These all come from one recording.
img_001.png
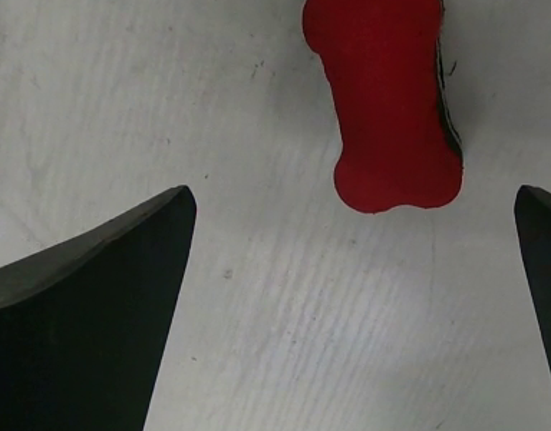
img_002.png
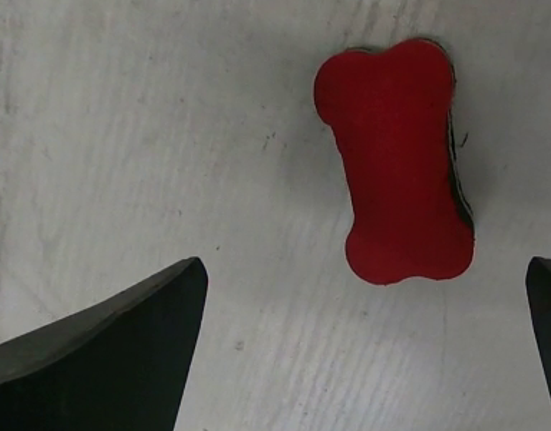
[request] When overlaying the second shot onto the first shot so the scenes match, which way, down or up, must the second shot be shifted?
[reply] Up.
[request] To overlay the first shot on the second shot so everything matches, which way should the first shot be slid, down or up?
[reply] Down.
